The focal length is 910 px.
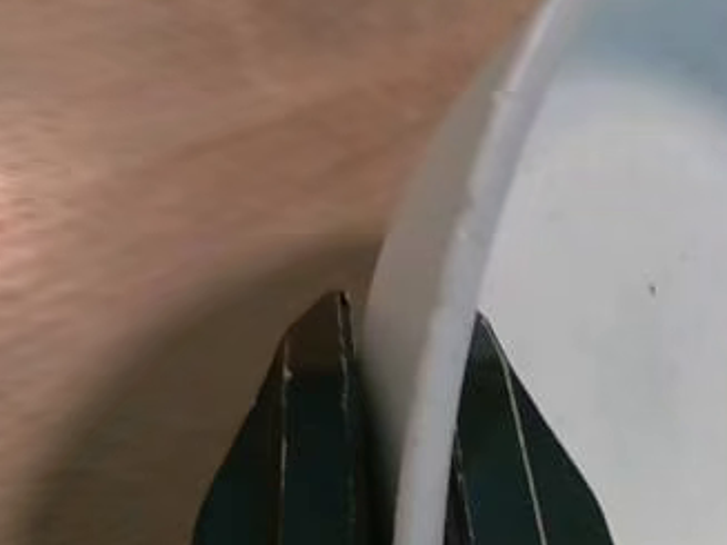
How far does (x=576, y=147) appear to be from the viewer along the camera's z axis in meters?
0.128

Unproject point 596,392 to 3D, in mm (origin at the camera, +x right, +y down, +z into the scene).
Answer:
(33, 17, 134)

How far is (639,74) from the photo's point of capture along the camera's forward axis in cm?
12.8

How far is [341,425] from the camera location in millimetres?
76

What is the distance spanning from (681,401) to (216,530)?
9.2 cm

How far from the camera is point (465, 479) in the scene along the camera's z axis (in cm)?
7.3

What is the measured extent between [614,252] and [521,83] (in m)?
0.067

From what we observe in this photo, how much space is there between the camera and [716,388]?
14.4 cm

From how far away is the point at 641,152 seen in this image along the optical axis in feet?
0.437

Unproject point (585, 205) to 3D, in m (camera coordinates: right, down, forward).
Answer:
(0.031, -0.010, 0.129)

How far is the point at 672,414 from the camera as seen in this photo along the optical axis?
0.140 metres

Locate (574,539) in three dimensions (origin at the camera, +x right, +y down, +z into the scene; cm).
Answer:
(1.6, 2.0, 7.1)

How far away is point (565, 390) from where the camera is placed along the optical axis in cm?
13.2

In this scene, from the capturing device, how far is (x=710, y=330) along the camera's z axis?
142mm
